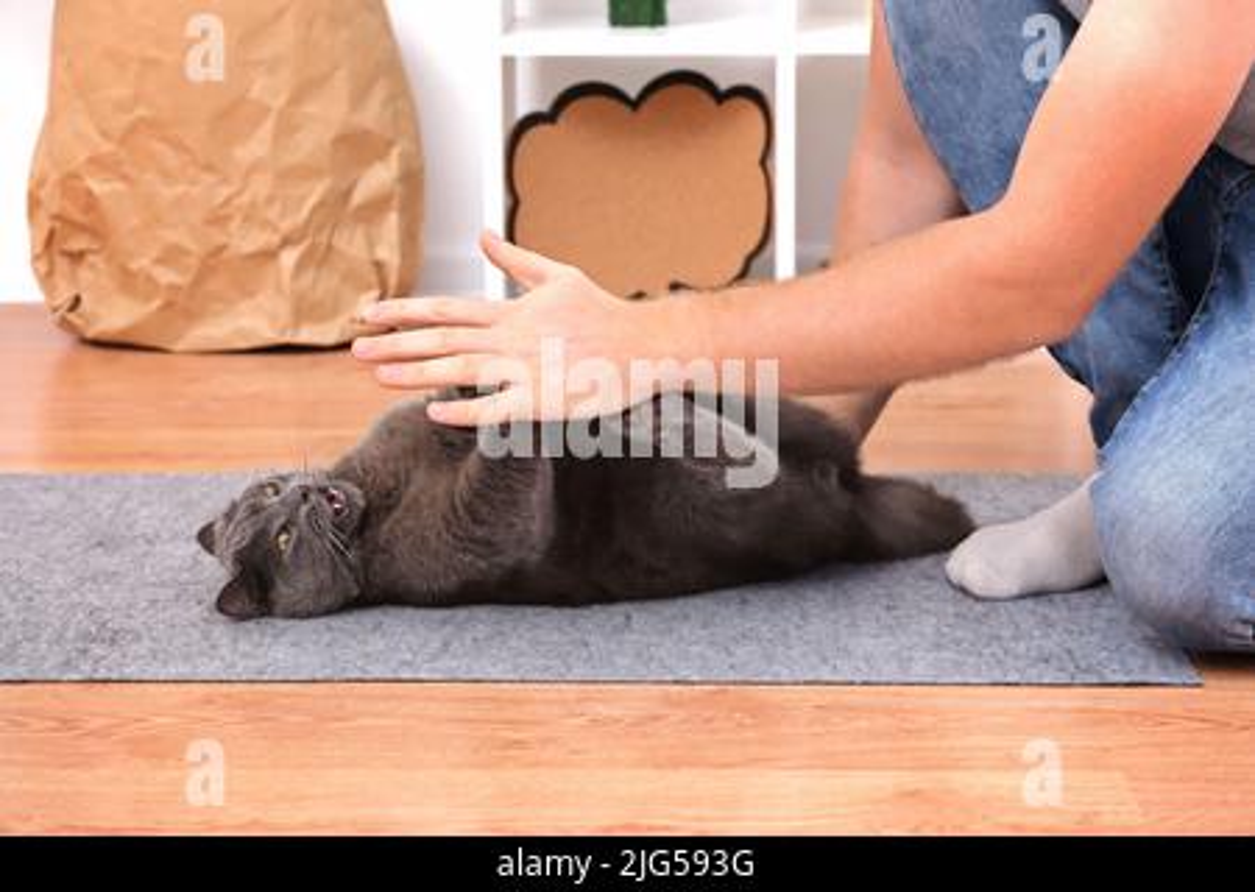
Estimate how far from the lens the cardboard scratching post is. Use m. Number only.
3.0
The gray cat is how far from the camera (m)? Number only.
2.0
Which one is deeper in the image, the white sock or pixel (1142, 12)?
white sock
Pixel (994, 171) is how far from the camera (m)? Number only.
2.1
